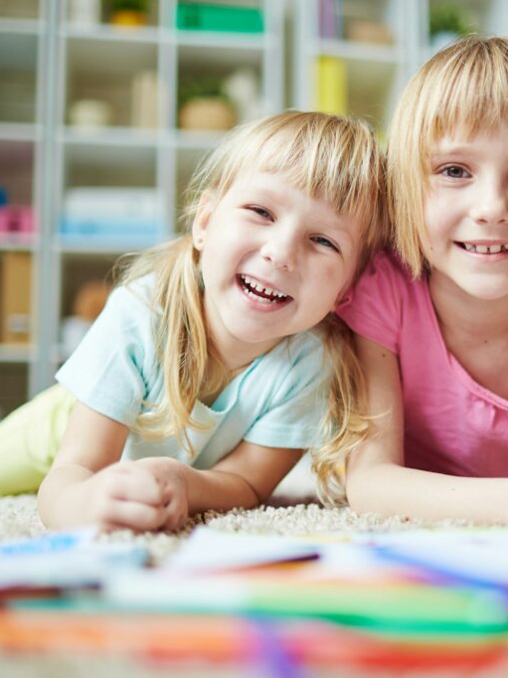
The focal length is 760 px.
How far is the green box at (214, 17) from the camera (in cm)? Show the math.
Endpoints: (176, 15), (263, 19)
Physical size ≈ 28.9 cm
Size in the image = √((263 - 176)² + (19 - 15)²) = 87 px
Depth = focal length × physical size / size in the image = 760 × 28.9 / 87 = 252.5 cm
